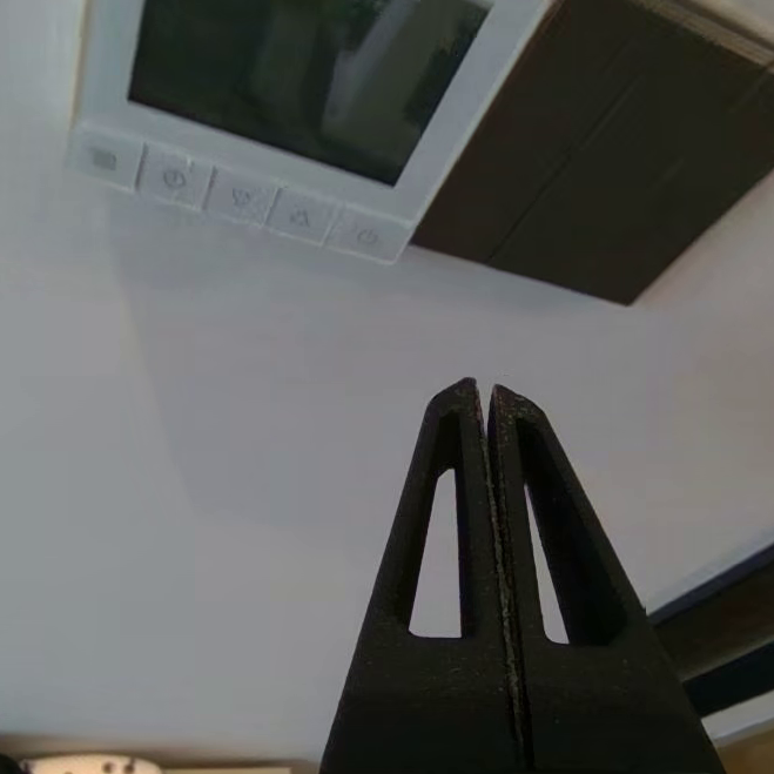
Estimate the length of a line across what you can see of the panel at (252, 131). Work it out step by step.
Actual size ≈ 9.1 cm
Edge pixels: (74, 131), (472, 131)
Size in pixels = 472 - 74 = 398 px
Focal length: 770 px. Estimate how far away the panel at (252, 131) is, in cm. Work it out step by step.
Depth = focal length * actual size / size in pixels = 770 * 9.1 / 398 = 17.6 cm
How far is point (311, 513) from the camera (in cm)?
35.4
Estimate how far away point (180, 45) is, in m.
0.158
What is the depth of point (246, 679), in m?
0.546
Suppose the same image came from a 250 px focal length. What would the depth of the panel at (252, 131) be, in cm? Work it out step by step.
Depth = focal length * actual size / size in pixels = 250 * 9.1 / 398 = 5.7 cm
